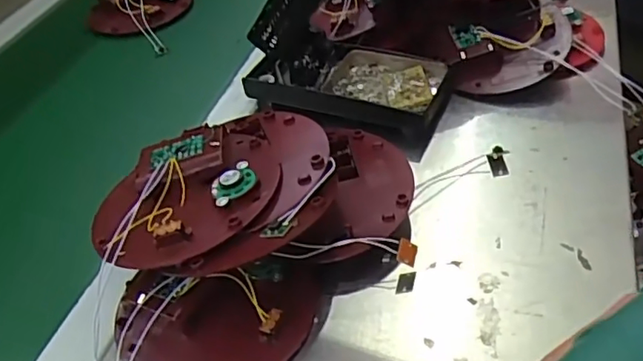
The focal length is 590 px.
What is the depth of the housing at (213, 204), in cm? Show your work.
Endpoints: (90, 232), (335, 162)
Actual size: about 15.7 cm
Size in pixels = sqrt((335 - 90)^2 + (232 - 162)^2) = 255 px
Depth = focal length * actual size / size in pixels = 590 * 15.7 / 255 = 36.3 cm
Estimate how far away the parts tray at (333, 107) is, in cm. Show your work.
Endpoints: (256, 64), (436, 128)
Actual size: about 16.2 cm
Size in pixels = sqrt((436 - 256)^2 + (128 - 64)^2) = 191 px
Depth = focal length * actual size / size in pixels = 590 * 16.2 / 191 = 50.0 cm
